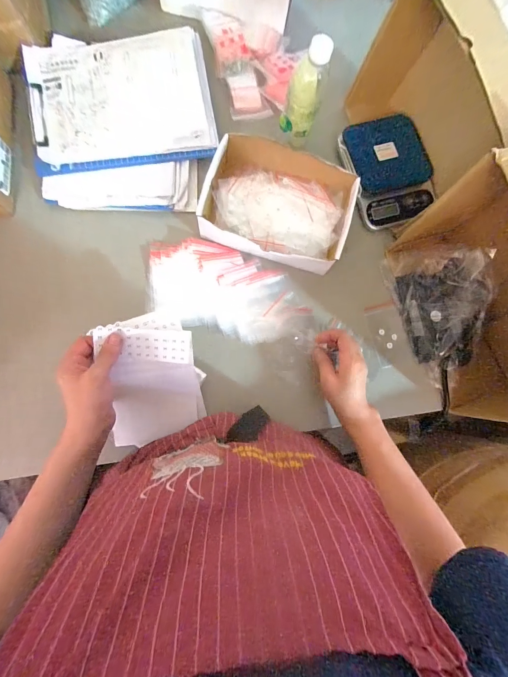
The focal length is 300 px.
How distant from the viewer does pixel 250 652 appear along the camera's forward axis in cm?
14.9

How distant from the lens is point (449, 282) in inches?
17.41

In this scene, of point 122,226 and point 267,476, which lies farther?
point 122,226

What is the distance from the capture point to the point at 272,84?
552 millimetres

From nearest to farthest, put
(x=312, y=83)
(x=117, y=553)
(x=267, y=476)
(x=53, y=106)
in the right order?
(x=117, y=553), (x=267, y=476), (x=312, y=83), (x=53, y=106)

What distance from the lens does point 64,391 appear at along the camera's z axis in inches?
13.35

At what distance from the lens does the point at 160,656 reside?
14.8 centimetres

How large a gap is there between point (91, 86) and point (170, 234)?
28.7 cm

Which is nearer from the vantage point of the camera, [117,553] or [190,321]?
[117,553]

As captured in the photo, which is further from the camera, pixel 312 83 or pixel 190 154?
pixel 190 154

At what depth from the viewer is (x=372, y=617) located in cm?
16.1

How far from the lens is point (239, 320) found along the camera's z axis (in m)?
0.495

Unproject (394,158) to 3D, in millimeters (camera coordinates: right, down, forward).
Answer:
(258, -332, 544)

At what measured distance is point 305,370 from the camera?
49.1 centimetres

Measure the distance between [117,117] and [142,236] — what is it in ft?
0.671

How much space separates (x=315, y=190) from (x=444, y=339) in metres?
0.332

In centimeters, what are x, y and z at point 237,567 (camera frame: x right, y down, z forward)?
(-1.1, 15.0, 19.3)

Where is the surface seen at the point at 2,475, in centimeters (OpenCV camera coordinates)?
(-42.6, 23.2, 50.1)

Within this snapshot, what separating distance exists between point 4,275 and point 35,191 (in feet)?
0.492

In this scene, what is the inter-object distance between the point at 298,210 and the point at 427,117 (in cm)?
28.6

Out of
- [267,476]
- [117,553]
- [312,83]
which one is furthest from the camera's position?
[312,83]

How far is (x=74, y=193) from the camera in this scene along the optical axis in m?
0.495
